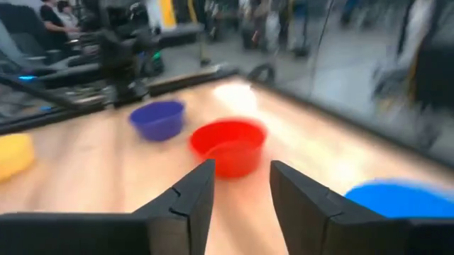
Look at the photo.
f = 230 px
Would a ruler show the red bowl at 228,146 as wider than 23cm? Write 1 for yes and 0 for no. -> 0
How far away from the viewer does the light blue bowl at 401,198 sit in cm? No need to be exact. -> About 23cm.
